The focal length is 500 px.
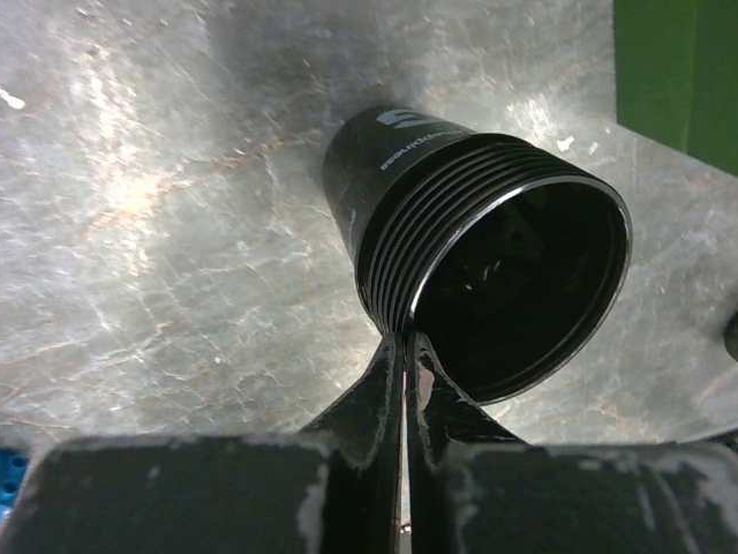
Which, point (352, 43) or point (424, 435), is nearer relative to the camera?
point (424, 435)

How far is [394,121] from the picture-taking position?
212 millimetres

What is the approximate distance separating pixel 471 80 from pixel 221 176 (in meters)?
0.133

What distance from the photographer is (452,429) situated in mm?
76

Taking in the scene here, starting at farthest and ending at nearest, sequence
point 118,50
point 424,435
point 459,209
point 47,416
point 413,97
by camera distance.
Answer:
point 47,416 → point 413,97 → point 118,50 → point 459,209 → point 424,435

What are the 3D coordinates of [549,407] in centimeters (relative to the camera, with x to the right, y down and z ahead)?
(15.9, 11.5, 42.6)

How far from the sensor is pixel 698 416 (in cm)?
52.5

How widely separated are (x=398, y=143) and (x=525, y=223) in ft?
0.196

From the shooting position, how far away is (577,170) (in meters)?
0.147

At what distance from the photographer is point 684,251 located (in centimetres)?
37.0

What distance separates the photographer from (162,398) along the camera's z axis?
0.300 m

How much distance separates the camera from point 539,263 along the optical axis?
198 millimetres

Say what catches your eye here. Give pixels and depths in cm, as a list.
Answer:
- ribbed black cup [469,266]: 20.8 cm

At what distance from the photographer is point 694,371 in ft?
1.542

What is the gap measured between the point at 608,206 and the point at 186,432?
279mm

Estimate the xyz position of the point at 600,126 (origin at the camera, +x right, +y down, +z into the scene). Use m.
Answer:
(0.139, -0.090, 0.287)

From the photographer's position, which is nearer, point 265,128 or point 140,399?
point 265,128

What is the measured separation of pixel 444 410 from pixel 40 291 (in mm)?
234
